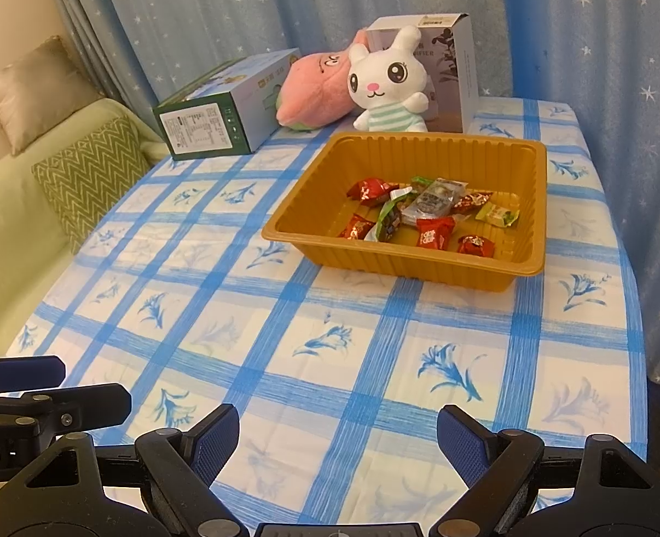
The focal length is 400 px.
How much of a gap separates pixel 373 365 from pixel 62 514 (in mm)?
320

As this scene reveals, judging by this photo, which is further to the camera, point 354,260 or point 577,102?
point 577,102

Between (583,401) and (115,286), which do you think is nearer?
(583,401)

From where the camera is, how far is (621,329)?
0.31 metres

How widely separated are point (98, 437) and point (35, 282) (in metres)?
1.26

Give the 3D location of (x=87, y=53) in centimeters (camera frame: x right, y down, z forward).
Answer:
(-100.5, -93.2, 133.2)

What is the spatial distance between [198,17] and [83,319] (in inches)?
38.39

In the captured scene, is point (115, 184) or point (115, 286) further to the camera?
point (115, 184)

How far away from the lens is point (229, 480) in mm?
302

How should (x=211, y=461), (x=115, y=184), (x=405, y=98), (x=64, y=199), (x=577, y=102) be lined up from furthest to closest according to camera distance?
(x=115, y=184) > (x=64, y=199) > (x=577, y=102) > (x=405, y=98) > (x=211, y=461)

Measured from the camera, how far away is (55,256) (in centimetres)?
131.5

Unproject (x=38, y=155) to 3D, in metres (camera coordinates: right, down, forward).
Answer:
(-1.059, -0.444, 1.187)

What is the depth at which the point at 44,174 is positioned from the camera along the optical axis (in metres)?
1.17

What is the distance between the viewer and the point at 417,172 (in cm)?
51.0

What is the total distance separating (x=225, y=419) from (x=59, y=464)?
0.06 metres

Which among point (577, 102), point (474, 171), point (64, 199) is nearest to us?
point (474, 171)

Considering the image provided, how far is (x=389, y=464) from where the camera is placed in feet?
0.93

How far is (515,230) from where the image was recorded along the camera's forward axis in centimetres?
42.2

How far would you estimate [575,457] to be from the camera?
0.07 m

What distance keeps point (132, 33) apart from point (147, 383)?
1.39 m

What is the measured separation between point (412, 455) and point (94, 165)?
1.40m

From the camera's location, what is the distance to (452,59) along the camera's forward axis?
0.52 metres

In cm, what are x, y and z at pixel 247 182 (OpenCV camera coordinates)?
(-13.1, -13.9, 64.1)
